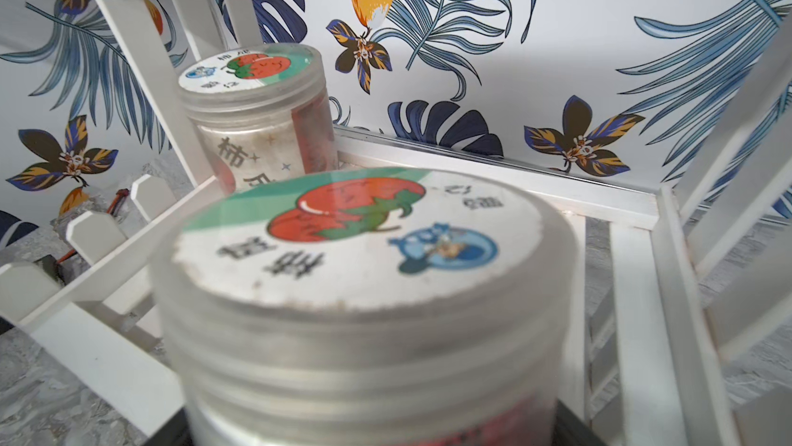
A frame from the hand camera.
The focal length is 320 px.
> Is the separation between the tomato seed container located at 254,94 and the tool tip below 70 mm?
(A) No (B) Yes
(A) No
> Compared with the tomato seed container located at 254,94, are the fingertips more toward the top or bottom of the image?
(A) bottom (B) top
(A) bottom
